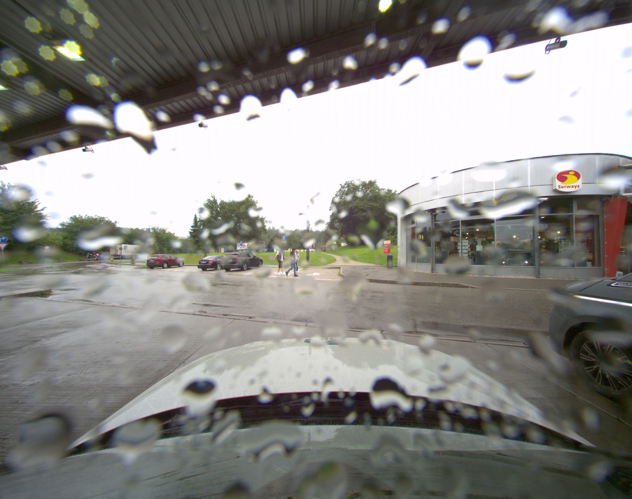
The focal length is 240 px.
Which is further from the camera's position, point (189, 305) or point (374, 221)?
point (374, 221)

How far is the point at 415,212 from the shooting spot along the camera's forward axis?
1488cm

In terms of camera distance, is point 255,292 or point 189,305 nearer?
point 189,305

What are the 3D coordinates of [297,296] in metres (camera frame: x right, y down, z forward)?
(-0.77, 1.60, 7.89)

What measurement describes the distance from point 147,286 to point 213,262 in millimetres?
10757

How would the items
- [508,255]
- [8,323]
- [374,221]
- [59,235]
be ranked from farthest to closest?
[59,235] → [374,221] → [508,255] → [8,323]

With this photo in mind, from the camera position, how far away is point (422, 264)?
1481 centimetres

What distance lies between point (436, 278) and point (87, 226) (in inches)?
2962

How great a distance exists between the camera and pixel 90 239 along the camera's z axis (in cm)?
5694

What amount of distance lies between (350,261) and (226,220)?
120 feet

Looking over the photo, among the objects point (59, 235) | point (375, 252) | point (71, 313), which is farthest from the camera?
point (59, 235)

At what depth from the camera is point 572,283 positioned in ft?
9.05

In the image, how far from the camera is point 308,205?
920 inches

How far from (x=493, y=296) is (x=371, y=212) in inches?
1382

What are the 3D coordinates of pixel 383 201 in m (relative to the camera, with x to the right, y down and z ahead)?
(11.25, -8.20, 42.22)

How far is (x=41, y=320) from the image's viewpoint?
5.41 metres

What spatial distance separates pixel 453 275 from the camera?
38.9 feet

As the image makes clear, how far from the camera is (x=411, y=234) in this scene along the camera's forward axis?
16.8m

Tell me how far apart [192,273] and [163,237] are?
65113 millimetres

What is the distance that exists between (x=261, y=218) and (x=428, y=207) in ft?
153

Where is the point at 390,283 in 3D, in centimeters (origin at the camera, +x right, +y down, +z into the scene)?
(307, 153, 1043)

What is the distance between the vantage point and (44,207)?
41876 millimetres

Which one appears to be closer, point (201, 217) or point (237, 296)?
point (237, 296)
